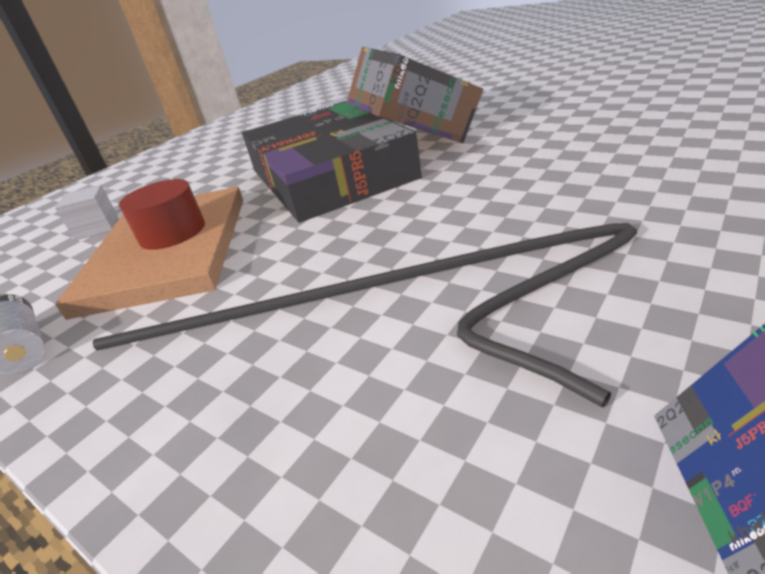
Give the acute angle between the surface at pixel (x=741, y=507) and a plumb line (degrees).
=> 32
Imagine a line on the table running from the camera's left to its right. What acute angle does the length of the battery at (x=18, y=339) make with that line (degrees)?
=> 51
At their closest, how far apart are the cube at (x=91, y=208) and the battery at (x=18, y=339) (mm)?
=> 115
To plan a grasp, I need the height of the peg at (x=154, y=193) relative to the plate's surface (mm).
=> 30
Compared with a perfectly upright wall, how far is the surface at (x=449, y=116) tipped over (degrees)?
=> 0
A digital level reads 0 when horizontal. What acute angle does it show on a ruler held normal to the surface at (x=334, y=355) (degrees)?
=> 90
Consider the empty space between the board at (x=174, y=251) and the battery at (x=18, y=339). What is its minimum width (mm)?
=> 11
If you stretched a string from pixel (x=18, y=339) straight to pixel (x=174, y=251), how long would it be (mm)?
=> 99
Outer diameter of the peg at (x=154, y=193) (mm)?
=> 47
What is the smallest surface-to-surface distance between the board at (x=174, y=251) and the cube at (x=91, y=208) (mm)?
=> 15
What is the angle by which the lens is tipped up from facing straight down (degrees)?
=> 55
